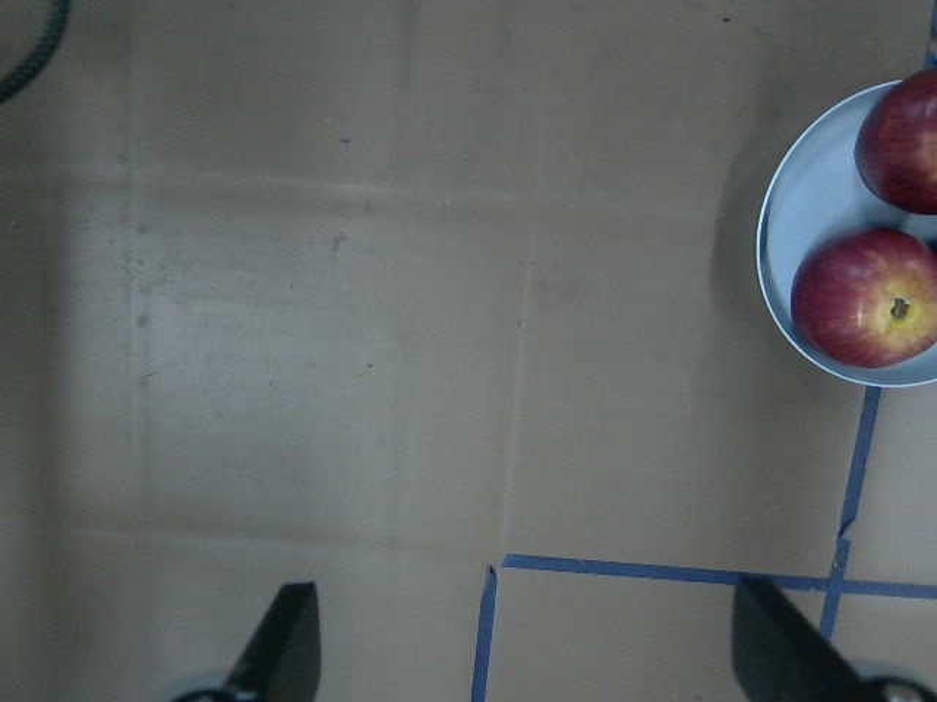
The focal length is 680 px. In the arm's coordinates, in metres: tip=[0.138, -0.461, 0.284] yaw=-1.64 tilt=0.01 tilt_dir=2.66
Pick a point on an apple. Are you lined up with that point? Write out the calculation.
Apple: pixel (864, 293)
Where the gripper would land: (495, 391)
Offset right in the image ≈ 0.196 m
Offset up in the image ≈ 0.062 m
Image right, in the arm's axes = (cos(yaw), sin(yaw)) = (cos(-1.64), sin(-1.64)) = (-0.069, -0.998)
Image up, in the arm's axes = (-sin(yaw), cos(yaw)) = (0.998, -0.069)
Move = offset right × image right + offset up × image up = 0.196 × (-0.069, -0.998) + 0.062 × (0.998, -0.069) = (0.048, -0.200) m
New position = tip + move = (0.138, -0.461) + (0.048, -0.200) = (0.186, -0.661) m
Length of the move = √(0.048² + (-0.200)²) = 0.206 m
Lined up (within 0.02 m)? 0.206 ≥ 0.02, so no
